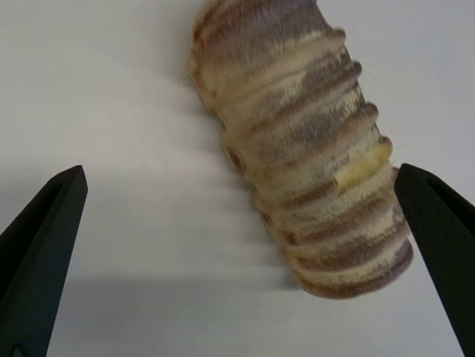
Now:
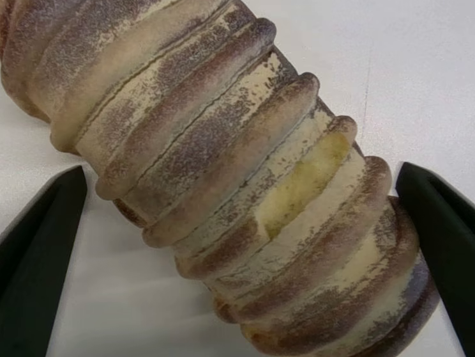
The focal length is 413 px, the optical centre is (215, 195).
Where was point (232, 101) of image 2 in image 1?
[337, 107]
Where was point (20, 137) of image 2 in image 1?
[165, 89]
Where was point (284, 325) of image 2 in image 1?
[327, 252]
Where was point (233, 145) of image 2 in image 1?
[335, 133]
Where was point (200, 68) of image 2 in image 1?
[328, 82]
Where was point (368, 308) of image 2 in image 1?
[380, 252]
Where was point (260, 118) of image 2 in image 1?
[352, 122]
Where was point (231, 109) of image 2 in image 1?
[335, 111]
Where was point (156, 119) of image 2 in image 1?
[299, 105]
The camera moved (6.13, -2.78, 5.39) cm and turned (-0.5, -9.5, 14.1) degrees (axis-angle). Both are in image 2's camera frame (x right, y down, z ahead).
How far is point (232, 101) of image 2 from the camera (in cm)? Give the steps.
In image 1: (337, 107)
Lens distortion: small
Corrected for the turn = (337, 107) rotated by (0.5, 9.5, -14.1) degrees = (388, 60)
Shift in x = 388 - 232 = 156 px
Pixels from centre = 388 - 215 = 173 px
Depth = (focal length * move right - pixels from centre * move ahead) / shift = (413 * 6.13 - 173 * 5.39) / 156 = (2531.69 - 932.47) / 156 = 1599.22 / 156 = 10.3 cm
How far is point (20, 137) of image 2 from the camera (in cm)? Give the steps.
In image 1: (165, 89)
Lens distortion: small
Corrected for the turn = (165, 89) rotated by (0.5, 9.5, -14.1) degrees = (209, 93)
Shift in x = 209 - 20 = 189 px
Pixels from centre = 209 - 215 = -6 px
Depth = (focal length * move right - pixels from centre * move ahead) / shift = (413 * 6.13 - (-6) * 5.39) / 189 = (2531.69 - (-32.34)) / 189 = 2564.03 / 189 = 13.6 cm
